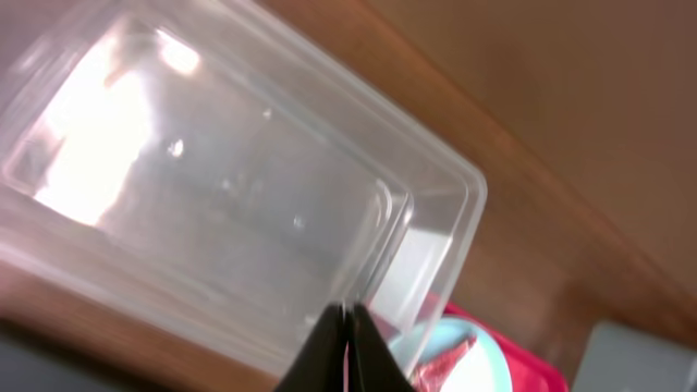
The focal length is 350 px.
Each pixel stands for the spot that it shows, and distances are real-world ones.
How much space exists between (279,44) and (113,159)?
177 mm

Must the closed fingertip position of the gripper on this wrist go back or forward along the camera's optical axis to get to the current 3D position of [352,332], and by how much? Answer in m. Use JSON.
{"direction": "back", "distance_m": 0.020}

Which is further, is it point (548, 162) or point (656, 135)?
point (548, 162)

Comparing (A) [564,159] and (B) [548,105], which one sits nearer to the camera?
(B) [548,105]

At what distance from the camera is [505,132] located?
41.3 centimetres

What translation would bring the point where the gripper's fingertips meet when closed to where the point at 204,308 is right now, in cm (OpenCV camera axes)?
(-12.0, 5.9, 19.7)

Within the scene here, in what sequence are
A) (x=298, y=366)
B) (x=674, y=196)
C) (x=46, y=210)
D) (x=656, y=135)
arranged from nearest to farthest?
(x=298, y=366) < (x=46, y=210) < (x=656, y=135) < (x=674, y=196)

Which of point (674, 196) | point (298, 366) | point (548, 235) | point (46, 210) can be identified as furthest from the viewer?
point (548, 235)

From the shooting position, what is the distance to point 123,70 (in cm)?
28.4

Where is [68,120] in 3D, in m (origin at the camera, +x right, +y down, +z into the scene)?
(-0.216, -0.059, 0.268)

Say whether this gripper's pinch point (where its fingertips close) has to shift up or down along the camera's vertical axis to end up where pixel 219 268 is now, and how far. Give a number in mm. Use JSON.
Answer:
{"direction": "down", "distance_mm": 27}

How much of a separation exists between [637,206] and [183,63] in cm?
51.3

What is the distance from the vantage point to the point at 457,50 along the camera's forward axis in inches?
13.35

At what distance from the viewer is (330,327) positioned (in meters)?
0.076

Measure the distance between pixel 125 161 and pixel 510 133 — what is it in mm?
391

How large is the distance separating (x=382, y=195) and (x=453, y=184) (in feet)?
0.294

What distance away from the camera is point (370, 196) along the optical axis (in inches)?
14.08

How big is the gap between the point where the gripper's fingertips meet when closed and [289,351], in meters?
0.249

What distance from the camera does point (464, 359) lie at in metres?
0.368

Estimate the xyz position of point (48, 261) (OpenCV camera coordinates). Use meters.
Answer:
(-0.222, 0.048, 0.258)

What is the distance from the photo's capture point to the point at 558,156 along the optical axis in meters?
0.404

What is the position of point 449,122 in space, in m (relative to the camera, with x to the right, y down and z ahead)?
(0.114, -0.085, 0.403)

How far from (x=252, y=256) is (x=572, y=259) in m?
0.403

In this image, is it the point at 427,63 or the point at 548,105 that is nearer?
the point at 548,105

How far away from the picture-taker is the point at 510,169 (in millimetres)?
430

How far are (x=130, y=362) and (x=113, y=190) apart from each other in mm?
135

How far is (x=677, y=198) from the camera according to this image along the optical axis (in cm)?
37.2
